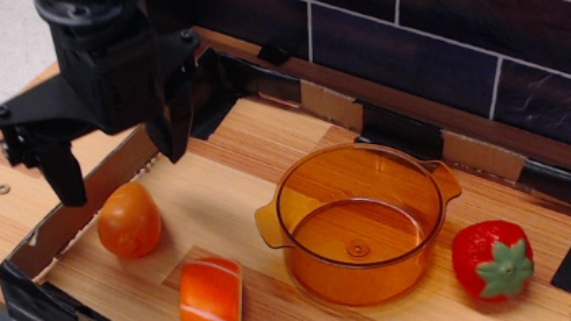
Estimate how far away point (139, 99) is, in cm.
34.9
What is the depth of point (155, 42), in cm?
33.4
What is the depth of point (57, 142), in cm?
36.6
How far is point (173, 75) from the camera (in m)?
0.395
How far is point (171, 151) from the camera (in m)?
0.422
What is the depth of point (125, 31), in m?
0.327
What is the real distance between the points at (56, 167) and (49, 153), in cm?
1.0
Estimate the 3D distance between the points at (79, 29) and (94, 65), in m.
0.016
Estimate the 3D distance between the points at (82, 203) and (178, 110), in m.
0.065
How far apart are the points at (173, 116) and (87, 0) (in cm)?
8.4
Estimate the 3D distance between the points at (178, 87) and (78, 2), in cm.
7.3
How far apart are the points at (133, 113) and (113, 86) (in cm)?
2.0
